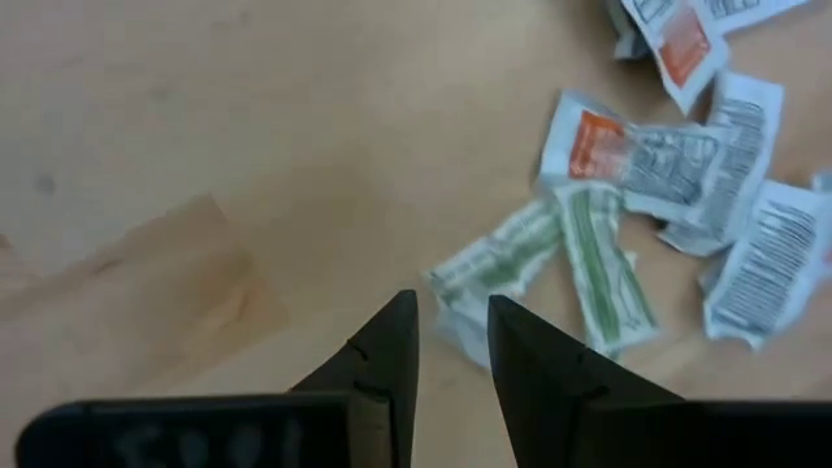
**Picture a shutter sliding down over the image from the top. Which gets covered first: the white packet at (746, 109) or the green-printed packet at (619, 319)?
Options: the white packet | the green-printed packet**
the white packet

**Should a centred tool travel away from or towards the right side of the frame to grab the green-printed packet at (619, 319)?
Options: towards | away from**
towards

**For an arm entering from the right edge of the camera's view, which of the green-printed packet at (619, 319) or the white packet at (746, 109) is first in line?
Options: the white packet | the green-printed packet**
the white packet

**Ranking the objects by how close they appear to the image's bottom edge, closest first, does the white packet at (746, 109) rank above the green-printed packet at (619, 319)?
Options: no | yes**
no

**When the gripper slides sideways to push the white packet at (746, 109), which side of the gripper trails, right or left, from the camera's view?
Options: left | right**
left

